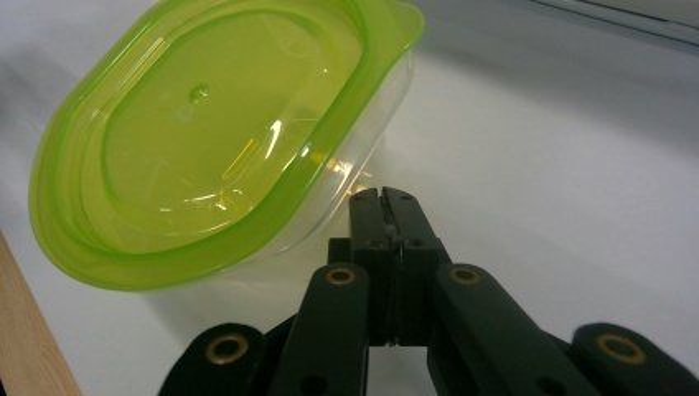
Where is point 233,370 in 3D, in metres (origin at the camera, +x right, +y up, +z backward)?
(-0.016, -0.025, -0.051)

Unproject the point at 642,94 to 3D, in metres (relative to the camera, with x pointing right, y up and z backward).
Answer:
(0.105, 0.037, -0.127)

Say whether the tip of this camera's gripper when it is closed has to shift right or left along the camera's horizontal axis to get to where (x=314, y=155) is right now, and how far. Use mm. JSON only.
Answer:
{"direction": "left", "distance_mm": 22}

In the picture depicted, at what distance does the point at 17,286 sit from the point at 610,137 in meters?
0.266

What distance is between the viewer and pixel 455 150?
13.8cm

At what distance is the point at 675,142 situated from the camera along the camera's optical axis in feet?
0.388

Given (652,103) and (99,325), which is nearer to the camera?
(652,103)

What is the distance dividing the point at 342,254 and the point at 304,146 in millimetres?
68

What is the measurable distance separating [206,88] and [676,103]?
0.193m

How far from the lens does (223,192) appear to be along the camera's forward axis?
0.491 feet

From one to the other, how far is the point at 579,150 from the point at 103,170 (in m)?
0.203

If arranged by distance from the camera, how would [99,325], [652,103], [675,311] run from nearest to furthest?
[675,311] → [652,103] → [99,325]

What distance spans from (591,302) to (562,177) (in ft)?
0.138

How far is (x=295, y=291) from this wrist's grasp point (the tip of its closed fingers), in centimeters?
3.6

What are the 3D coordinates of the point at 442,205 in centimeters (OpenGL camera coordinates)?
(3.4, -0.3, -13.1)

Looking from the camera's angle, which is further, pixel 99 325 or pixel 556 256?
pixel 99 325

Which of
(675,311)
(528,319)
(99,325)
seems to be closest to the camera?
(528,319)

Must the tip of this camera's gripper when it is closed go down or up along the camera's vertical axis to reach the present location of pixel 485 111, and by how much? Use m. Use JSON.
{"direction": "up", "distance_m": 0.041}

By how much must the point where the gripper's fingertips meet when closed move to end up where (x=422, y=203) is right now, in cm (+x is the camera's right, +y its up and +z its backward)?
(1.9, 0.4, -2.1)

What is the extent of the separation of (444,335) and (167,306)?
0.122m

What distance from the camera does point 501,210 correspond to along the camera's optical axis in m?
0.125

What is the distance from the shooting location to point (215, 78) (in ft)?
0.584

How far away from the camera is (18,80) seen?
241 mm

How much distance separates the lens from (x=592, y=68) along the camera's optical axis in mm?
136

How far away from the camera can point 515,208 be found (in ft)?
0.406

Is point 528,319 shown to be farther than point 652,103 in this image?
No

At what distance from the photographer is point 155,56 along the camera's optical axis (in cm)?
19.1
